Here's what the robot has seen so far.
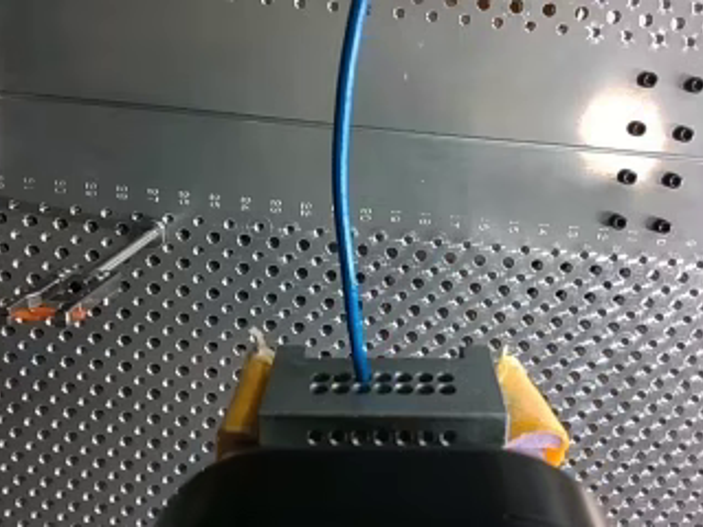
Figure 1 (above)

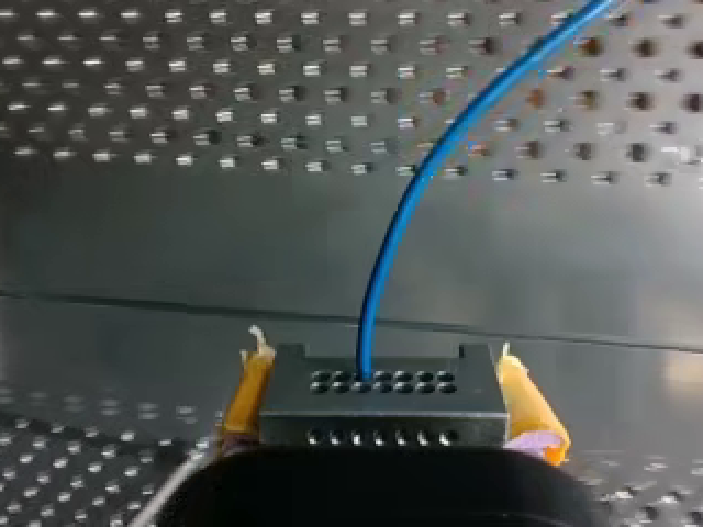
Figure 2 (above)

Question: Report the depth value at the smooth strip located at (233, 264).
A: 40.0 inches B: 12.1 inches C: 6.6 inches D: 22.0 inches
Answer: B

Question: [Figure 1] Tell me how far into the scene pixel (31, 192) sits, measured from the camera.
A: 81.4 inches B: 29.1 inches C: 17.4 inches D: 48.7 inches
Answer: C

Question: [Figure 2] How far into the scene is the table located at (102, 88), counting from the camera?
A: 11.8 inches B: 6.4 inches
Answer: A

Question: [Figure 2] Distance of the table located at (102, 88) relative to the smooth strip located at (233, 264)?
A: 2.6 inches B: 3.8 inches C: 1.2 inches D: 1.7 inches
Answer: B

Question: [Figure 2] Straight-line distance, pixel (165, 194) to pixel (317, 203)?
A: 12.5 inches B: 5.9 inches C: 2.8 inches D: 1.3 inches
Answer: C

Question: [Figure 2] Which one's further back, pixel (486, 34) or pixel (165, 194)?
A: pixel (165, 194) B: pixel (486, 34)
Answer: A

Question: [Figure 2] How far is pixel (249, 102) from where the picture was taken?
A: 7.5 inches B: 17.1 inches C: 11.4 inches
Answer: C

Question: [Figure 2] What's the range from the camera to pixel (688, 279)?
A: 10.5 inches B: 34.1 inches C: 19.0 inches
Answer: A

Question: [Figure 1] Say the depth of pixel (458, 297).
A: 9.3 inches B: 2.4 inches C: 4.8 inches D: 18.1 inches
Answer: D

